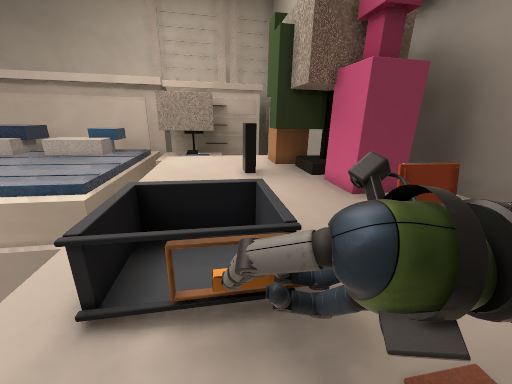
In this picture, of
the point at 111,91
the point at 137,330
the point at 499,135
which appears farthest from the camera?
the point at 111,91

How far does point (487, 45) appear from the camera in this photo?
645 millimetres

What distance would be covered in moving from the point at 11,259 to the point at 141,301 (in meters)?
1.446

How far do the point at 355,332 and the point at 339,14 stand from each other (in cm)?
77.0

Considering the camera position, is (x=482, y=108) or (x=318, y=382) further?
(x=482, y=108)

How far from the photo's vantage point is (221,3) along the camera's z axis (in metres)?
2.635

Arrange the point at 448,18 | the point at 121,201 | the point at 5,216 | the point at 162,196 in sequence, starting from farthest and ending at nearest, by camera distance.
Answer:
the point at 5,216, the point at 448,18, the point at 162,196, the point at 121,201

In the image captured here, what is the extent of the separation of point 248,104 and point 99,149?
152.6cm

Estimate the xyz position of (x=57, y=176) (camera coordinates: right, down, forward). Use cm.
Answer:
(-119.3, -9.3, 138.7)

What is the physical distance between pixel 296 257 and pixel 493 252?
0.088 m

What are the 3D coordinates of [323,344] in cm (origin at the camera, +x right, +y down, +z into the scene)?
(6.2, 14.0, 21.2)

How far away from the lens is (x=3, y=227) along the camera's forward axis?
3.773 feet

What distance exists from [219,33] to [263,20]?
55.7cm

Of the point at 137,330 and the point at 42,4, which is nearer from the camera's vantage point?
the point at 137,330

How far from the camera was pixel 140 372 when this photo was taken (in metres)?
0.185

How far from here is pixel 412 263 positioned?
9.5 cm

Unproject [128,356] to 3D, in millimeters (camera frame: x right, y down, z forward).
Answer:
(-109, 141, 198)

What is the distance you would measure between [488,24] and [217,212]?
90.4cm

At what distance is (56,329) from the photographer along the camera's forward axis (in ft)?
0.725

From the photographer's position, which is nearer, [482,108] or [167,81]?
[482,108]

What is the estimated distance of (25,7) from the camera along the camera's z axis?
93.05 inches

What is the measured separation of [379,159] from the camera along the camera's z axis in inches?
6.69

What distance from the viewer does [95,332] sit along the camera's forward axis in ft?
0.717
